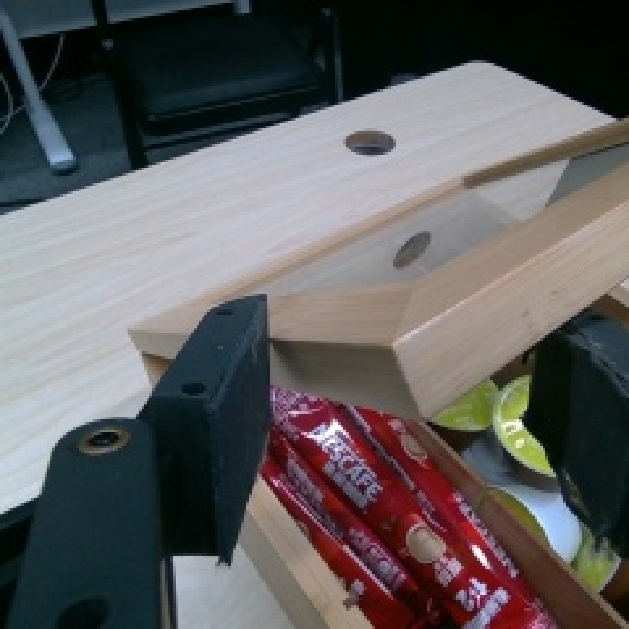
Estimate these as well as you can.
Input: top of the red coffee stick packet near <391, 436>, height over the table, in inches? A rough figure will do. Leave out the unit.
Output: 3
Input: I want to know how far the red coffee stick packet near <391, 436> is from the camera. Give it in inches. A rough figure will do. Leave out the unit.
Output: 10
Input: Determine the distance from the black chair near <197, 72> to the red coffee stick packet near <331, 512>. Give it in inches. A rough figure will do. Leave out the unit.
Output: 45
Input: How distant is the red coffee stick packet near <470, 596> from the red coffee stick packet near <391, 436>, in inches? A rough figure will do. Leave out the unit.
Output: 3
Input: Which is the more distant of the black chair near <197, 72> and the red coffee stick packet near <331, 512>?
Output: black chair
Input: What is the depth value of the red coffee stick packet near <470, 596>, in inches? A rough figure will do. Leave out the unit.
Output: 8
